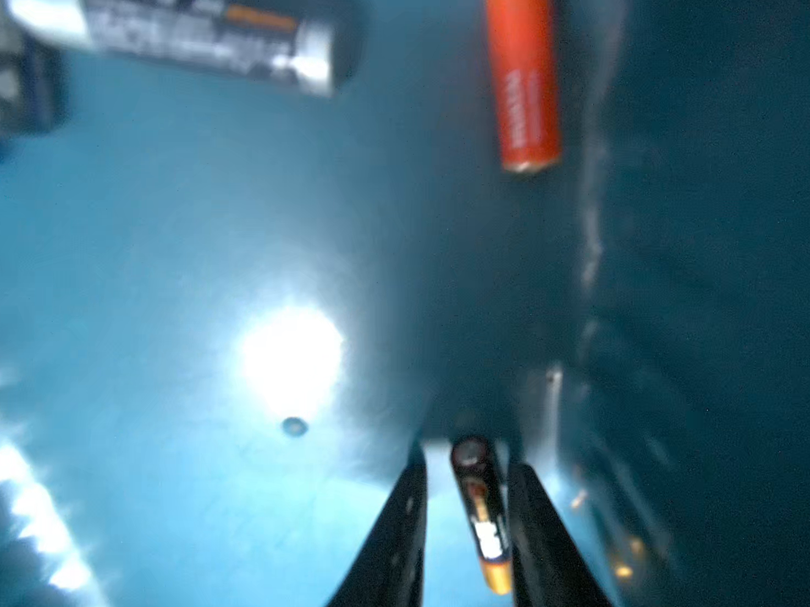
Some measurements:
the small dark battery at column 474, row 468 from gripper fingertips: 1.0 cm.
